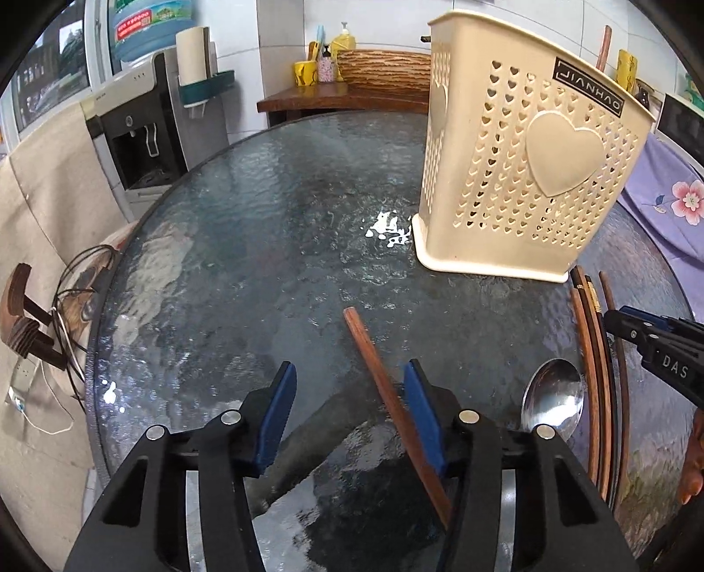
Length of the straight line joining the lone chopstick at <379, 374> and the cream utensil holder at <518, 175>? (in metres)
0.127
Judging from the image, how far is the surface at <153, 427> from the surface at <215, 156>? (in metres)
0.379
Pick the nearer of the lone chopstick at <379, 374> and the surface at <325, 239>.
lone chopstick at <379, 374>
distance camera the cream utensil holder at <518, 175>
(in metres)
0.111
